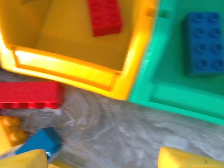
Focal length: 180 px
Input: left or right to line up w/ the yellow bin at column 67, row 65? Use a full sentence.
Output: To bring the tool in line with the yellow bin at column 67, row 65, nudge it left.
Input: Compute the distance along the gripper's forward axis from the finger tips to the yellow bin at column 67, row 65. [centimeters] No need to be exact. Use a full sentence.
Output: The approach depth from the fingertips to the yellow bin at column 67, row 65 is about 8cm.
